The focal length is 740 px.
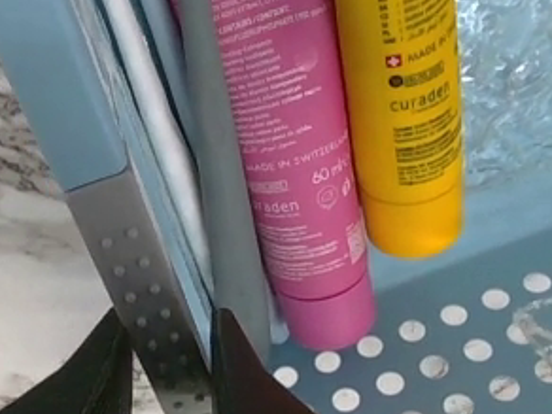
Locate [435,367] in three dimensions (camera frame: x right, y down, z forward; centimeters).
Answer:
(4.7, 4.8, 22.6)

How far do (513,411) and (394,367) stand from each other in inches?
1.39

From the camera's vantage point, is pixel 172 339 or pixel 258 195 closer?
pixel 172 339

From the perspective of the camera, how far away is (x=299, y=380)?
0.23m

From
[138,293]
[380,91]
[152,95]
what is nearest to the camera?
[138,293]

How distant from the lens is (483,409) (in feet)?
0.71

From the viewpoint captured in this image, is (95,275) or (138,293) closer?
(138,293)

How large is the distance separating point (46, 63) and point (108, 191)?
0.02 meters

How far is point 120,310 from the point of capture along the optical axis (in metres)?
0.12

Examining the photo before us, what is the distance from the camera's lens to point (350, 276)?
0.714ft

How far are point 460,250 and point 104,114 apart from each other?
0.578ft

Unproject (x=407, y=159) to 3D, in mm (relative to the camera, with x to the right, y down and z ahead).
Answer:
(33, -12, 195)

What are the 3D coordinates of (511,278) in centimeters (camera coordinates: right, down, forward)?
(7.4, 2.3, 24.2)

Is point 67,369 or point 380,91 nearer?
point 67,369

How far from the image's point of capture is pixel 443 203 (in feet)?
0.67

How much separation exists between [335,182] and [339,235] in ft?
0.06

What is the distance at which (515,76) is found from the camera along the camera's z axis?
0.23m

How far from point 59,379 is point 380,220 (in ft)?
0.41

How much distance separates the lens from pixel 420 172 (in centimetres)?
19.8

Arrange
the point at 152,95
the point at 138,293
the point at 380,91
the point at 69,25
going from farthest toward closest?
the point at 380,91
the point at 152,95
the point at 138,293
the point at 69,25

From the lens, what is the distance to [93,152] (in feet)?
0.33

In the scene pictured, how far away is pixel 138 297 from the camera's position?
0.12m

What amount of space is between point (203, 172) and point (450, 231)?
7.3 cm
